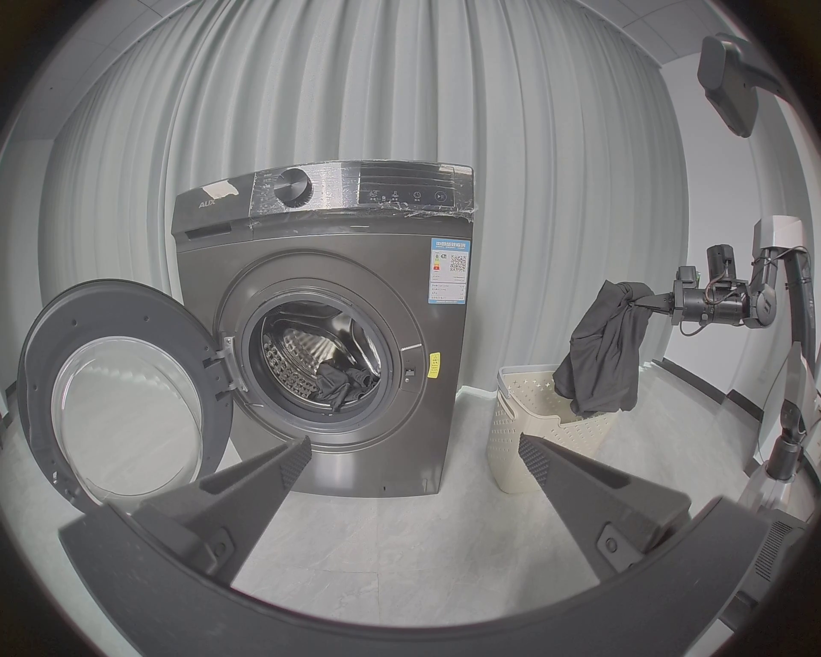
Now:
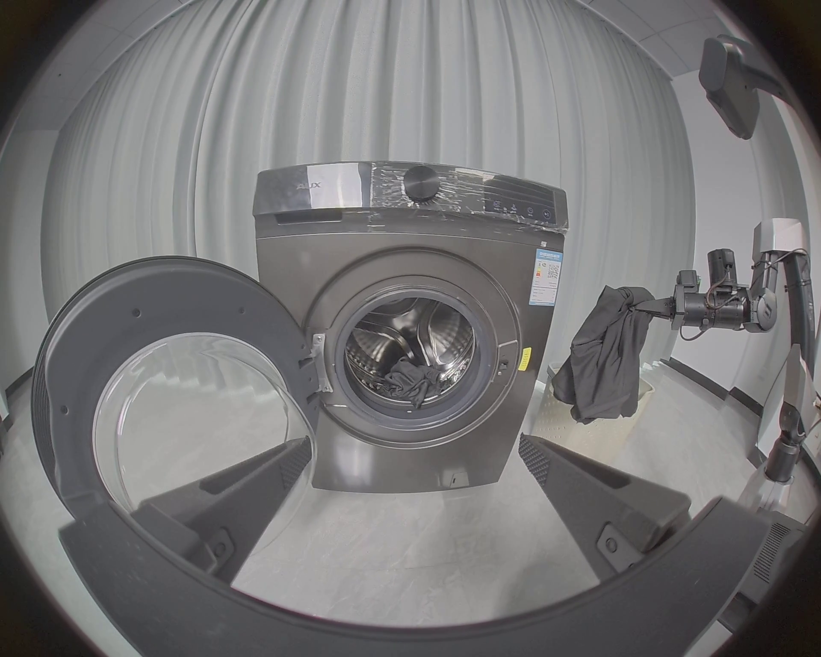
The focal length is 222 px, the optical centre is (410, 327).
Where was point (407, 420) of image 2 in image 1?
[322, 423]
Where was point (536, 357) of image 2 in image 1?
[448, 363]
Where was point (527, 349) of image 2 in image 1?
[435, 354]
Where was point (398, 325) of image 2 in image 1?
[336, 327]
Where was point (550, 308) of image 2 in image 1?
[461, 307]
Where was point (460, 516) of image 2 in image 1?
[390, 526]
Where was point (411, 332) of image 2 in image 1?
[348, 335]
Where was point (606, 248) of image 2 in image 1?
[582, 241]
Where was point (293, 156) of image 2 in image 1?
[251, 164]
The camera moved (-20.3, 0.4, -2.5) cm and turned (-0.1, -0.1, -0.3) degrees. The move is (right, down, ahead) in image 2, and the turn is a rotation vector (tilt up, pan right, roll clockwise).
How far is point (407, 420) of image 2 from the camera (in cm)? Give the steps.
In image 1: (322, 423)
Lens distortion: too large to triangulate
Estimated depth ≈ 49.5 cm
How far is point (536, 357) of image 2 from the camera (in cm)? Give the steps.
In image 1: (448, 363)
Lens distortion: too large to triangulate
Estimated depth ≈ 45.2 cm
